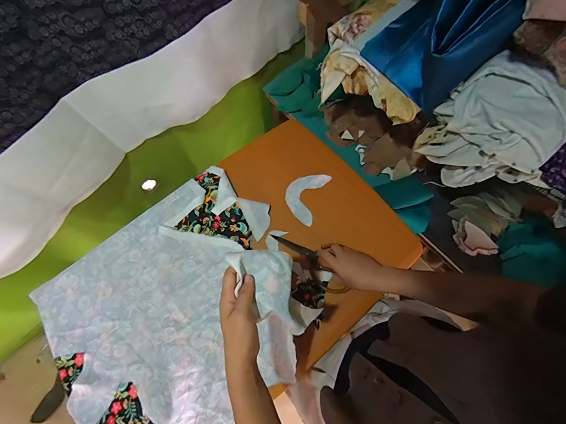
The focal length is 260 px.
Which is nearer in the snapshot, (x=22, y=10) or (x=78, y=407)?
(x=22, y=10)

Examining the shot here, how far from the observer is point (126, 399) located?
49.2 cm

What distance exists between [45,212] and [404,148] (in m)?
0.968

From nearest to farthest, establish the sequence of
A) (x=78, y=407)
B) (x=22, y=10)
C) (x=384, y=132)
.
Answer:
(x=22, y=10), (x=78, y=407), (x=384, y=132)

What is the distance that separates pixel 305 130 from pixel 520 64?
405 mm

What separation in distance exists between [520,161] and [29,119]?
2.932ft

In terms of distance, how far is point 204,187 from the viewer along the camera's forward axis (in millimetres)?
638

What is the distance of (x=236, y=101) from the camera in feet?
2.981

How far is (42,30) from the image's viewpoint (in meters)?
0.454

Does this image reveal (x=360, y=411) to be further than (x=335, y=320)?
No

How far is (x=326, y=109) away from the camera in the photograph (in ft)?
2.572

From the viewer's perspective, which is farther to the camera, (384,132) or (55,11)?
(384,132)

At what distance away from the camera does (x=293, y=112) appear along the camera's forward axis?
0.810 meters

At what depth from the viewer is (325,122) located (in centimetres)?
78.2

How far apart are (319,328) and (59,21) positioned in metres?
0.737

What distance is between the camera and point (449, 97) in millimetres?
473

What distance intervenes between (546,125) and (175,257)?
69.6 centimetres

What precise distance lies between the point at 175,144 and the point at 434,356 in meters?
0.888

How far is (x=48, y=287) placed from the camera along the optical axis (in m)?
0.571

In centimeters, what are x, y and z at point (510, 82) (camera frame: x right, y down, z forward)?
(35.6, -20.3, 40.8)

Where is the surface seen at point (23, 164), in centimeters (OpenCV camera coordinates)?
(-57.3, -10.6, 57.5)

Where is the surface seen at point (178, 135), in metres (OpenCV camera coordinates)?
(-0.344, -0.253, 0.862)

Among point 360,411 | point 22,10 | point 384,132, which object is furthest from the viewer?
point 384,132
